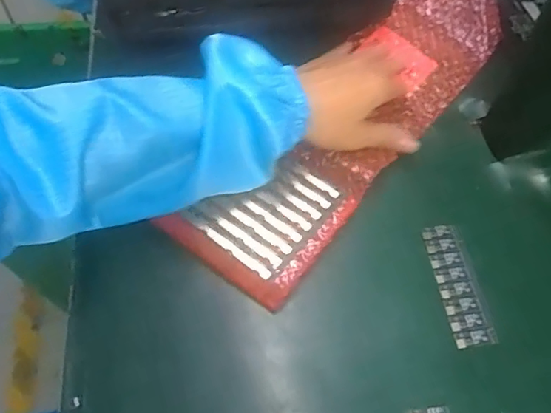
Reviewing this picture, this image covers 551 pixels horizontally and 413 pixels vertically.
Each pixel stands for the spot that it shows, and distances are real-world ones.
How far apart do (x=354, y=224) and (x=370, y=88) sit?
0.357ft

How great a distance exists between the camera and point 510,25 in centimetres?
50.1

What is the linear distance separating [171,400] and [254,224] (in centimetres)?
12.9

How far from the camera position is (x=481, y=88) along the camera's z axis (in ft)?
1.516

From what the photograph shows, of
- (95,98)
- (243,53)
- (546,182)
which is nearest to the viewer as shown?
(95,98)

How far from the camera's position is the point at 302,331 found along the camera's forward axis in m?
0.360

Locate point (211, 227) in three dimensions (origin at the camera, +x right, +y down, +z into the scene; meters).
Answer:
(-0.047, 0.015, 0.381)

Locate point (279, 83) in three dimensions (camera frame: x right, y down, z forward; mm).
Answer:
(4, -90, 369)

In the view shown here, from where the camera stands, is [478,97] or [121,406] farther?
[478,97]

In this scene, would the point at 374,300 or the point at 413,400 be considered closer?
the point at 413,400

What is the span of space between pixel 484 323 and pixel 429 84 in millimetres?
225

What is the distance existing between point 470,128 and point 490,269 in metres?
0.132

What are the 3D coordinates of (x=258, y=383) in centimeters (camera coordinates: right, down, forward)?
(-1.0, 11.5, 34.2)

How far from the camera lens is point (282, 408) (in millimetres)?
335

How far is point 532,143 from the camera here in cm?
42.7

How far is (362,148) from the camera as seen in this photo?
419 millimetres

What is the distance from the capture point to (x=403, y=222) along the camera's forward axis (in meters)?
0.401

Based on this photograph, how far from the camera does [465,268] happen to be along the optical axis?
38.5 cm

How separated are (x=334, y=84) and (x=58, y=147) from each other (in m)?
0.201

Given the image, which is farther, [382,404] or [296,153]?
[296,153]

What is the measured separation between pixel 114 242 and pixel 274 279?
125 mm

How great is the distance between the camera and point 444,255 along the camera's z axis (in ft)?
1.278

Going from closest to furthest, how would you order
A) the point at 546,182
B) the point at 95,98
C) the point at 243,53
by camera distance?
1. the point at 95,98
2. the point at 243,53
3. the point at 546,182
